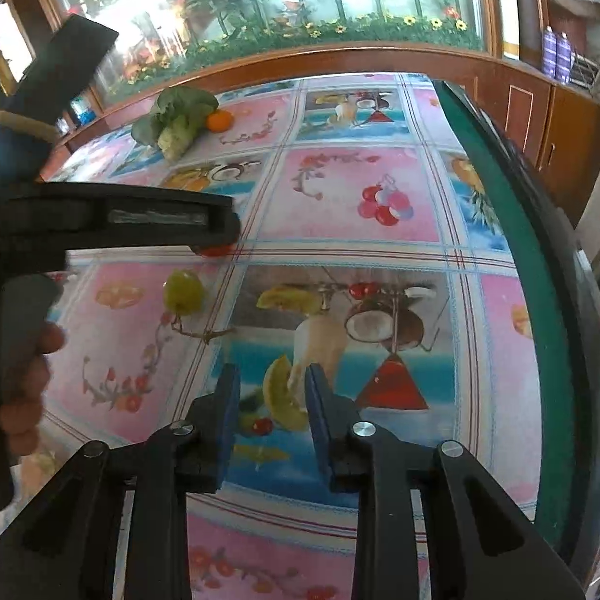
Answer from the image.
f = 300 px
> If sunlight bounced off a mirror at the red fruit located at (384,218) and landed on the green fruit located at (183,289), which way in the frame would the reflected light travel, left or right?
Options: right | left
left
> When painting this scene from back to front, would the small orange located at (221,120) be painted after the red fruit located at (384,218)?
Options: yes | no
no
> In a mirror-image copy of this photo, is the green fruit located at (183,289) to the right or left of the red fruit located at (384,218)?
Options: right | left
right
